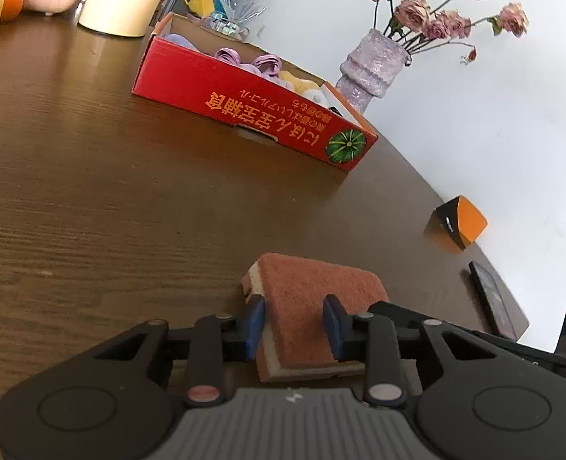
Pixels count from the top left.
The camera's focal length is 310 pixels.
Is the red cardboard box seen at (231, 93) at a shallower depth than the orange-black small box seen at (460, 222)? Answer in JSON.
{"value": true}
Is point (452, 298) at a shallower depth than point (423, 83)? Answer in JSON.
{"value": true}
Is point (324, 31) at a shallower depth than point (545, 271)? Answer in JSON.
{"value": false}
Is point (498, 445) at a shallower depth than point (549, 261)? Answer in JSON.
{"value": true}
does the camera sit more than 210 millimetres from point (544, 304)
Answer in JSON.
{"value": true}
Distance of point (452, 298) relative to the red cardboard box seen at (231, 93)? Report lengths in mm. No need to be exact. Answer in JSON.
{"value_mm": 367}
